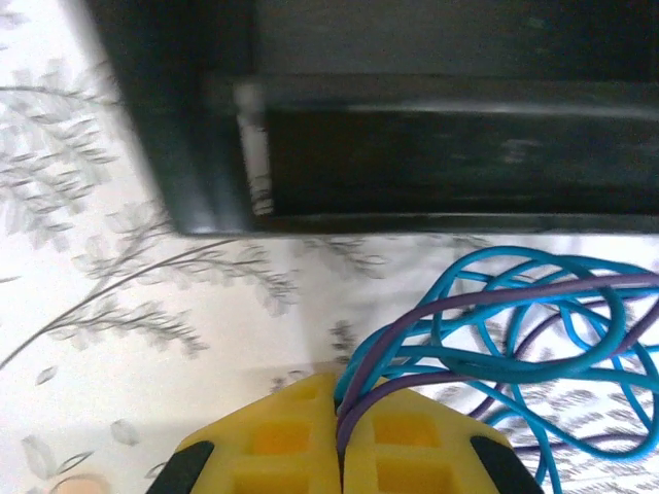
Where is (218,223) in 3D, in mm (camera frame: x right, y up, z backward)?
(-26, 6, -93)

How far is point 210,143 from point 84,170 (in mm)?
29

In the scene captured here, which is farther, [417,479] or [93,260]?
[93,260]

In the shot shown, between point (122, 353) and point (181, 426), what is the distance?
0.022 metres

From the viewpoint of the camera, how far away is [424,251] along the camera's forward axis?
9.7 centimetres

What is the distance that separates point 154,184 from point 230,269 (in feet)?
0.085

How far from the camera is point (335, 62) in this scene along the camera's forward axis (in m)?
0.092

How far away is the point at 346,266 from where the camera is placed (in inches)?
3.76

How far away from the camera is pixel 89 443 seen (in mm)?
92

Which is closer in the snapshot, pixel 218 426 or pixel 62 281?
pixel 218 426

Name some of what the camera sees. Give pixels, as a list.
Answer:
- thin blue wire (515, 310)
- dark purplish-grey wire (484, 298)
- black rectangular plastic bin (432, 154)

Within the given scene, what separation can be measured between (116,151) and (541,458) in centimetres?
12.6

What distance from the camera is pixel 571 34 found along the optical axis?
96 millimetres

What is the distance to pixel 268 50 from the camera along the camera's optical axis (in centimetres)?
9.2

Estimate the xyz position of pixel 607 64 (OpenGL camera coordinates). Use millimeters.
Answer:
(67, 45, -96)

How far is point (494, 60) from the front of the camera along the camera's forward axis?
0.095m

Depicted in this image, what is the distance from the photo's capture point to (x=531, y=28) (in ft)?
0.312
